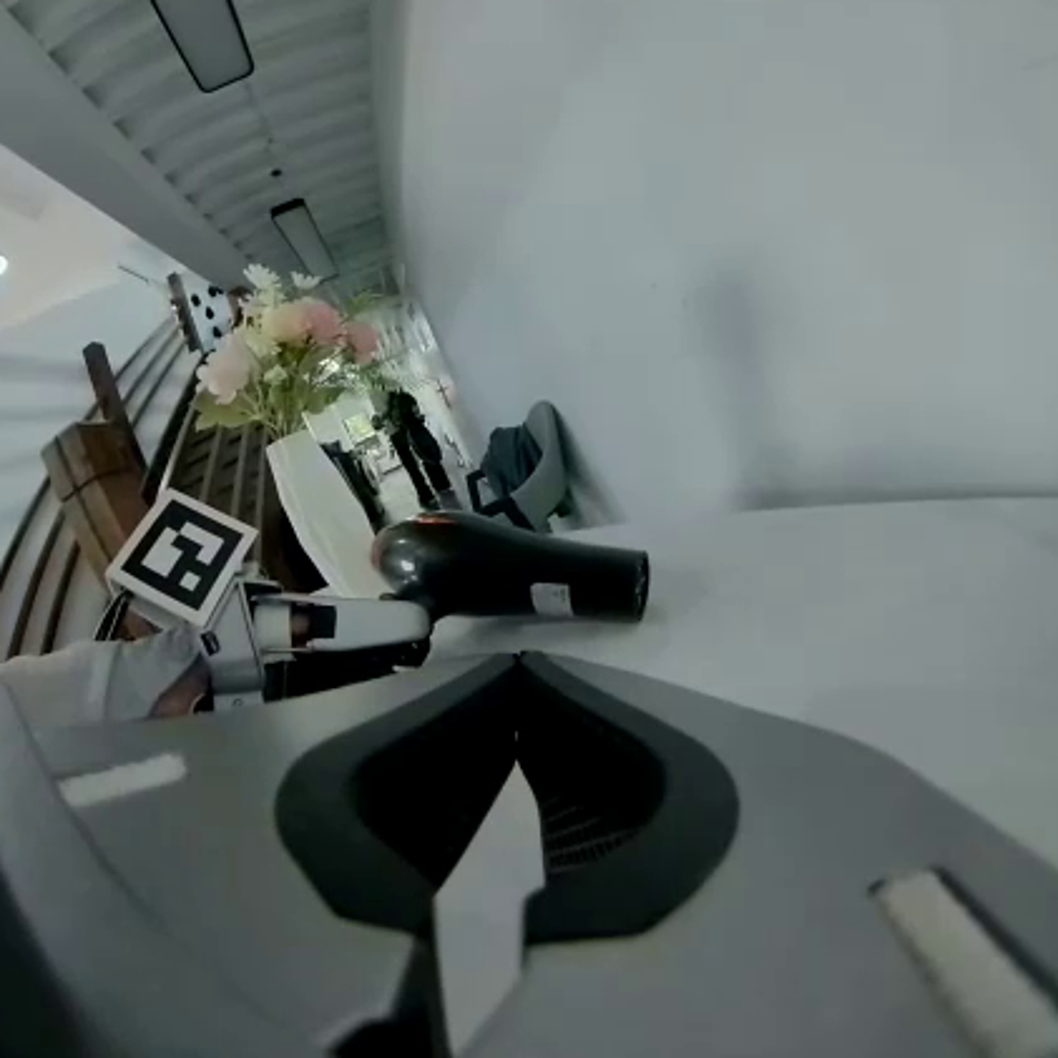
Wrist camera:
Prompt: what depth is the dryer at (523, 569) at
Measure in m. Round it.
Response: About 0.25 metres from the camera.

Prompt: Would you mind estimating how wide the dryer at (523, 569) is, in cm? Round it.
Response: 6 centimetres

